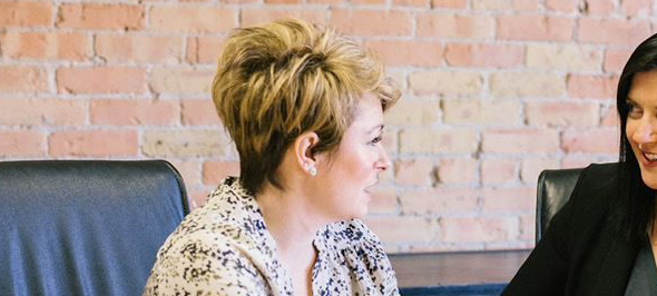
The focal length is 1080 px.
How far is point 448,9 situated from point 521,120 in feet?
1.16

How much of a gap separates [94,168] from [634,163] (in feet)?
3.01

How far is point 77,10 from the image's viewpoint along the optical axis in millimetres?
2564

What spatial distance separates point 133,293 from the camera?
182cm

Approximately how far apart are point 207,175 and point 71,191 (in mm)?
883

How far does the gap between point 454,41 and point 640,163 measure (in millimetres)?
1073

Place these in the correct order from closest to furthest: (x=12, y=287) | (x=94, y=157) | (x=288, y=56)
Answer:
(x=288, y=56) < (x=12, y=287) < (x=94, y=157)

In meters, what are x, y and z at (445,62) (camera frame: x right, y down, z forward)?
(0.30, -0.22, 2.77)

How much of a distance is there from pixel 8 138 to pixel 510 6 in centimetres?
128

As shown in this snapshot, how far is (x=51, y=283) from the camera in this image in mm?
1759

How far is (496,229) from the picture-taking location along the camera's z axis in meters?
2.83

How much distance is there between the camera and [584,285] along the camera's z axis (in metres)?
1.85

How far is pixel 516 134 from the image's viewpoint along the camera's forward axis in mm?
2828

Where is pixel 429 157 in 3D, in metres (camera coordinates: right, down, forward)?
(0.26, 0.02, 2.78)

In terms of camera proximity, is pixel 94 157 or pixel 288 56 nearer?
pixel 288 56

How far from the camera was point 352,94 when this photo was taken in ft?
4.63

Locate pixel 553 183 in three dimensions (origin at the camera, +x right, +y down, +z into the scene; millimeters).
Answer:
(438, 68, 2076)

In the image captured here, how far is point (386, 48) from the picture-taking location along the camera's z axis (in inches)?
108

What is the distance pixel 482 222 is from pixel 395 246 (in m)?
0.25

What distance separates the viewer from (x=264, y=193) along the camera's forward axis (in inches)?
57.3

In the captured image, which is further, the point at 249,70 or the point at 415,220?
the point at 415,220

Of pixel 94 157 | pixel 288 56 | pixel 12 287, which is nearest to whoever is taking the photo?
pixel 288 56

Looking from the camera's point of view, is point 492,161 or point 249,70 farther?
point 492,161
